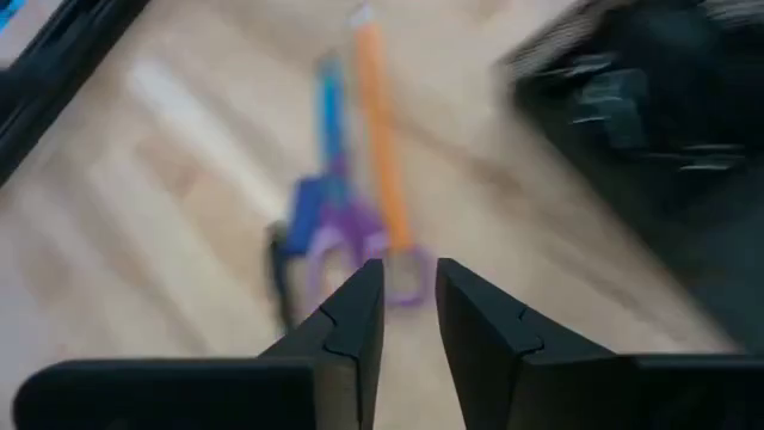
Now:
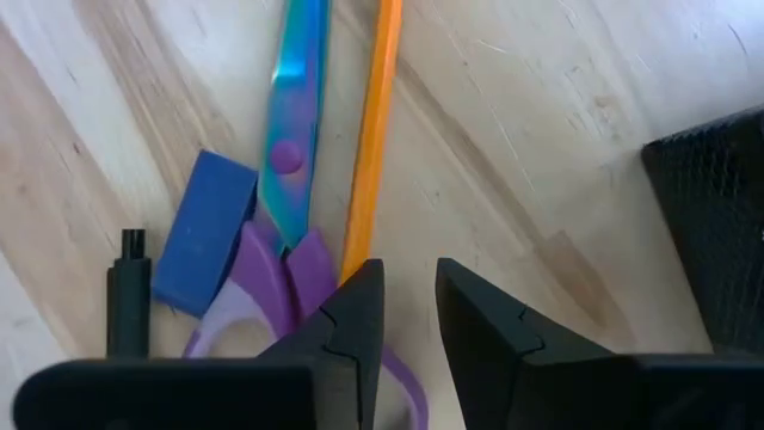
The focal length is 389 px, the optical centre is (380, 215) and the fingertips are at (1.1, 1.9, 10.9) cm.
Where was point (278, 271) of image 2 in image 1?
[343, 204]
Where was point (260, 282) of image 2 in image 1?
[335, 219]
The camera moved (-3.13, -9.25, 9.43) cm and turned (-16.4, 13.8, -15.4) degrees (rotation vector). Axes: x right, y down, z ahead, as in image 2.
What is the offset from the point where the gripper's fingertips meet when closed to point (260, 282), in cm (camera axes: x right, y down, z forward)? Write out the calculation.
Same point in image 1: (335, 219)
Lens distortion: small
Corrected for the turn = (335, 219) rotated by (16.4, -13.8, 15.4) degrees = (248, 75)
Disparity in y = 75 - 282 = -207 px
Pixels from centre = 75 - 215 = -140 px
Depth = (focal length · move down - pixels from centre · move ahead) / disparity = (389 · (-9.25) - (-140) · 9.43) / (-207) = (-3598.25 - (-1320.2)) / (-207) = -2278.05 / (-207) = 11.0 cm
Right of the camera = (x - centre x) · depth / focal length = (260 - 380) · 11.0 / 389 = -3.4 cm
Down from the camera = (y - centre y) · depth / focal length = (282 - 215) · 11.0 / 389 = 1.9 cm
From the fingertips = (right, down, depth) - fingertips = (-3.4, 1.9, 11.0) - (1.1, 1.9, 10.9) = (-4.5, 0.0, 0.1) cm
Between the fingers? maybe
